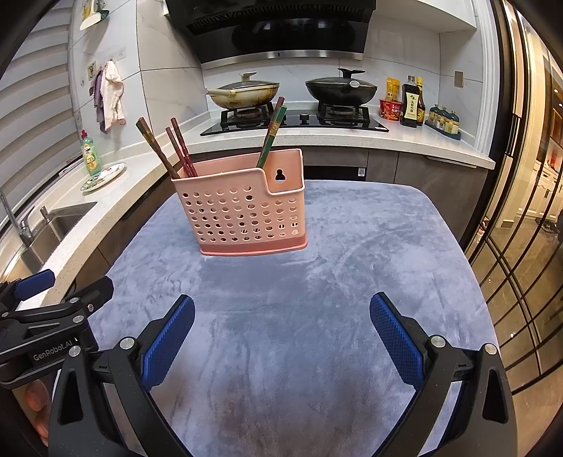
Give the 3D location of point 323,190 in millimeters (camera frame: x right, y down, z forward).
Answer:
(93, -104, 486)

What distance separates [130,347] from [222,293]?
238mm

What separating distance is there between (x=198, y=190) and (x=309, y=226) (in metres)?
0.20

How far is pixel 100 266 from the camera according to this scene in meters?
0.38

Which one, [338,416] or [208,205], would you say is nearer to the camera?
[338,416]

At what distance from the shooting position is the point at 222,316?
0.876 feet

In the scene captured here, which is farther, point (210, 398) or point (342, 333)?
point (342, 333)

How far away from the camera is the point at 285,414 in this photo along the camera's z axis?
168 millimetres

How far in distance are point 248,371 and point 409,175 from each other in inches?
32.60

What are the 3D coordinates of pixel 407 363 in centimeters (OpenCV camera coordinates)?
(5.2, 5.3, 6.8)

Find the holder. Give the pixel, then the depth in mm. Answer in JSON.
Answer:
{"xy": [243, 207], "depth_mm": 297}

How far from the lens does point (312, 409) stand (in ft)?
0.56

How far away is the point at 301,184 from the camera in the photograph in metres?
0.31

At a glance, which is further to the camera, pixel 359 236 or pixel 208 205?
pixel 359 236

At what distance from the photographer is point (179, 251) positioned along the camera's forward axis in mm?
371

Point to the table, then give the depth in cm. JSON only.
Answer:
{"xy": [316, 281], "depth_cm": 29.9}

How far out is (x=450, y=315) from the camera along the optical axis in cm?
22.0

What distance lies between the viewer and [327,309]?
0.26 m

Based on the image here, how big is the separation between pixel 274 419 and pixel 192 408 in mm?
93
